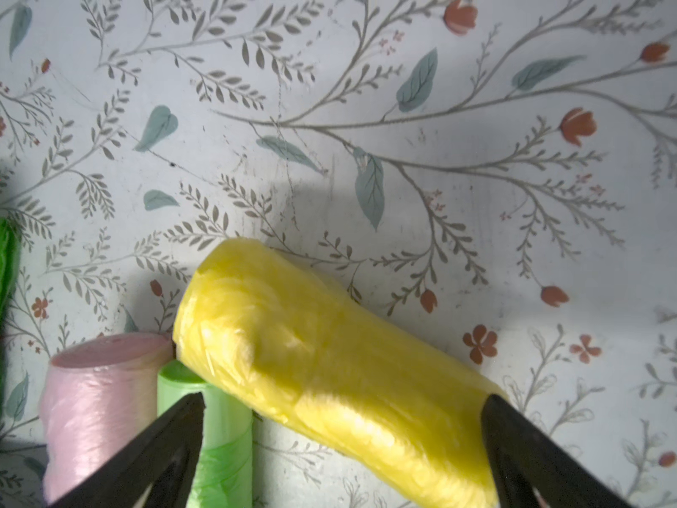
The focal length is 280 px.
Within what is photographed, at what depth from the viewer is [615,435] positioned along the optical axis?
5.04 inches

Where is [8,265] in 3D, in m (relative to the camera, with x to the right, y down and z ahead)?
(-0.209, 0.007, 0.185)

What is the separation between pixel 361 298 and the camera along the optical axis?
0.483 feet

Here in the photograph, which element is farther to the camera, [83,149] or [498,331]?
[83,149]

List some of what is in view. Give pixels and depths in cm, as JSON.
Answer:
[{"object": "green roll", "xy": [218, 422], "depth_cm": 12.6}, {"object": "floral tabletop", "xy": [434, 132], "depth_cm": 13.8}, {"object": "pink roll", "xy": [95, 396], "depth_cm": 12.4}]

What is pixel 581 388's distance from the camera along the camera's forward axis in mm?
130

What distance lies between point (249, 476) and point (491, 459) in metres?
0.11

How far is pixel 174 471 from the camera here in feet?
0.28

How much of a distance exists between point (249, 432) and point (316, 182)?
0.12 meters

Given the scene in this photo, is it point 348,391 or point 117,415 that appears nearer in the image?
point 348,391

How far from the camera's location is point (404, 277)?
0.469 ft

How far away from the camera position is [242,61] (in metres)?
0.15

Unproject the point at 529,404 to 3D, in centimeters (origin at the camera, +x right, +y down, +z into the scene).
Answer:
(9.1, 6.6, 13.4)

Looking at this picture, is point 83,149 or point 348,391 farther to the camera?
point 83,149

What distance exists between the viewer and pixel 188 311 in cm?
11.4

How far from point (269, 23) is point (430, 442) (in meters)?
0.20

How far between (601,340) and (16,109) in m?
0.35

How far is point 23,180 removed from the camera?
184 millimetres
